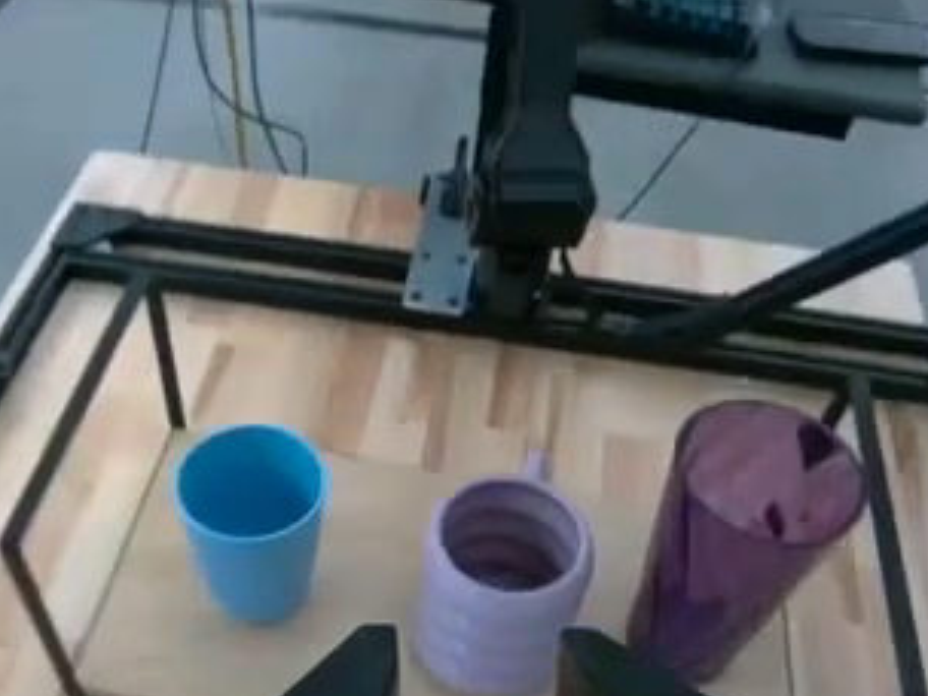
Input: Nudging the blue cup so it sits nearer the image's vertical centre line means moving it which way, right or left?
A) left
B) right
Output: B
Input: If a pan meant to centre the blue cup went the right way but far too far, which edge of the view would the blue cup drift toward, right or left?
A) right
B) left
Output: A
